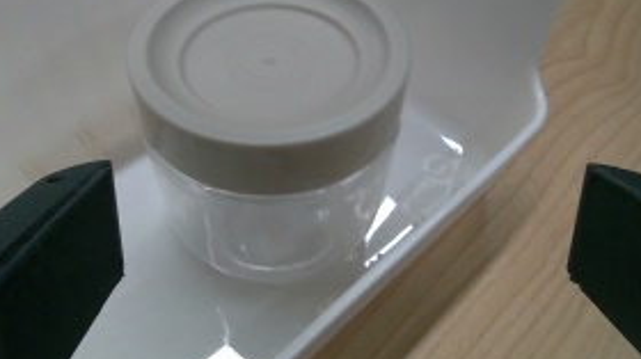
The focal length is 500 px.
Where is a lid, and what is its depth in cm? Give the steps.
Pixel: (271, 65)
Edge pixels: (133, 84), (404, 84)
Apparent span = 404 − 133 = 271 px
Physical span ≈ 7.0 cm
Depth = focal length × physical span / apparent span = 500 × 7.0 / 271 = 12.9 cm
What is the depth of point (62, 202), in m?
0.076
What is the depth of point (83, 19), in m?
0.183
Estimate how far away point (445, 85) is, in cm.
22.7
